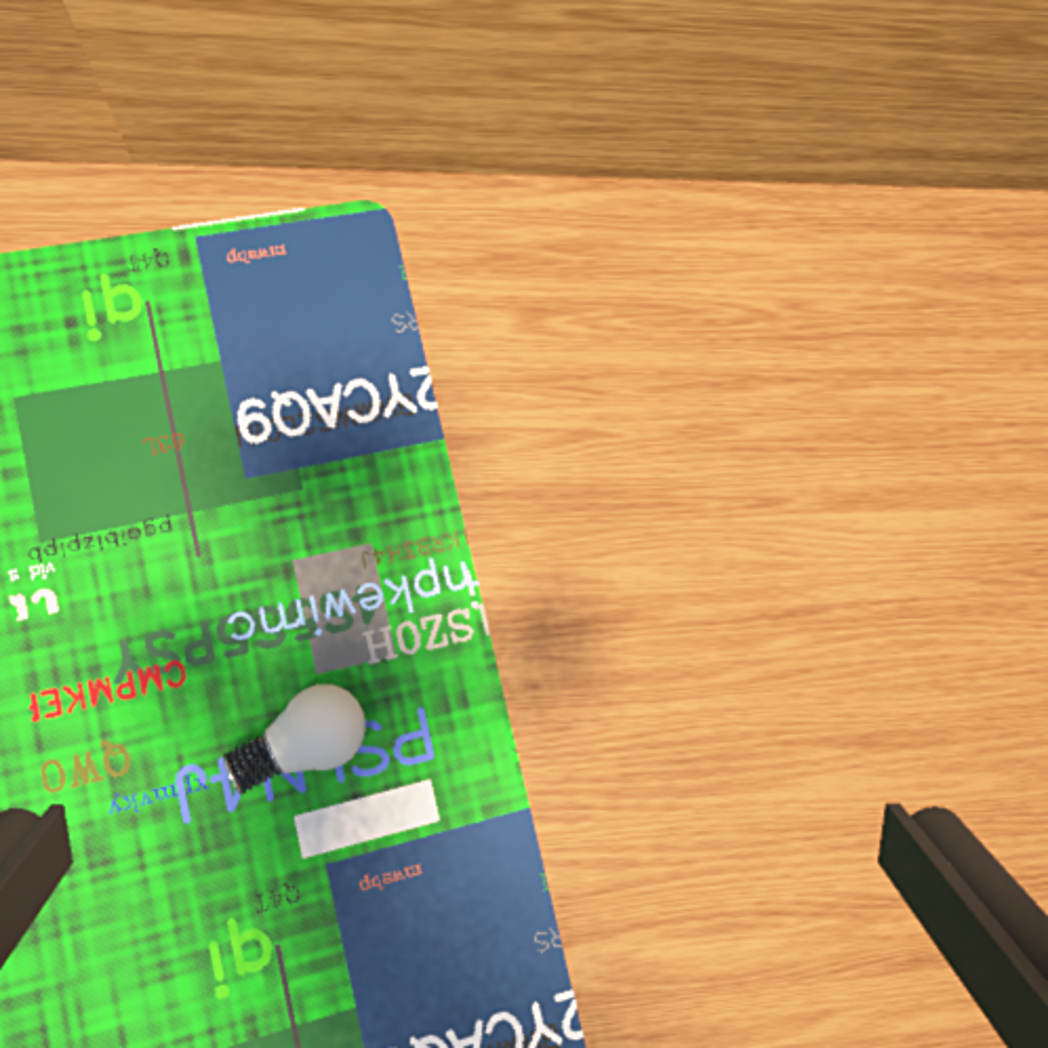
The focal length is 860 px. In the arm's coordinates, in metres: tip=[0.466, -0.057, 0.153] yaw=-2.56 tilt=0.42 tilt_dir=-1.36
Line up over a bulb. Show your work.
Bulb: at (301, 739)
Going straight down, the gripper lands at: (378, 692)
Offset right in the picture ≈ -0.028 m
Offset up in the picture ≈ -0.014 m
Picture right, in the arm's axes = (cos(yaw), sin(yaw)) = (cos(-2.56), sin(-2.56)) = (-0.836, -0.549)
Picture up, in the arm's axes = (-sin(yaw), cos(yaw)) = (0.549, -0.836)
Move = offset right × picture right + offset up × picture up = -0.028 × (-0.836, -0.549) + (-0.014) × (0.549, -0.836) = (0.016, 0.027) m
New position = tip + move = (0.466, -0.057) + (0.016, 0.027) = (0.482, -0.030) m
Distance to move = √(0.016² + 0.027²) = 0.031 m
Lined up already (within 0.02 m)? 0.031 ≥ 0.02, so no
